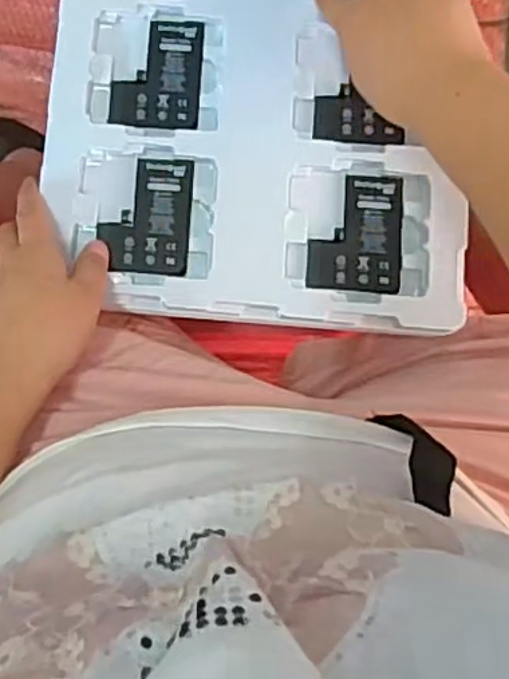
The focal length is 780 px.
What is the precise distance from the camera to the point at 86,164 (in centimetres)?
50.4

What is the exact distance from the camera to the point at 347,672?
0.718 feet

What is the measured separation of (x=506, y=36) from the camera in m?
1.103

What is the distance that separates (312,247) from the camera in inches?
20.42

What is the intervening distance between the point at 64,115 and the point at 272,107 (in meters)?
0.141

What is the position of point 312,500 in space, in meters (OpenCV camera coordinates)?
(0.021, 0.061, 0.325)

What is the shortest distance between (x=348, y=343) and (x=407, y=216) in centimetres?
11.9

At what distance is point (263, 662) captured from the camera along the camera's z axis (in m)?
0.201

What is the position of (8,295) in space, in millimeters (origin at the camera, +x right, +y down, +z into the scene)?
(-139, -25, 428)

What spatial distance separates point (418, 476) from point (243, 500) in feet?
0.281

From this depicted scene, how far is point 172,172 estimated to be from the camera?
1.674ft

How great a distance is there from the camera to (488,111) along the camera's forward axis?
15.60 inches

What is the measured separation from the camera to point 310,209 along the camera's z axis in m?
0.520

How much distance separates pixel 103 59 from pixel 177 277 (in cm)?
15.9

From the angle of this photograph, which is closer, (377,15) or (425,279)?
(377,15)

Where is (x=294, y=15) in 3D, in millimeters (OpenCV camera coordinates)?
(28, -224, 519)

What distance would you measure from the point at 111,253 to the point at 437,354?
0.791 ft

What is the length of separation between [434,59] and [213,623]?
325mm

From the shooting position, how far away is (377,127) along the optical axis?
1.722 ft
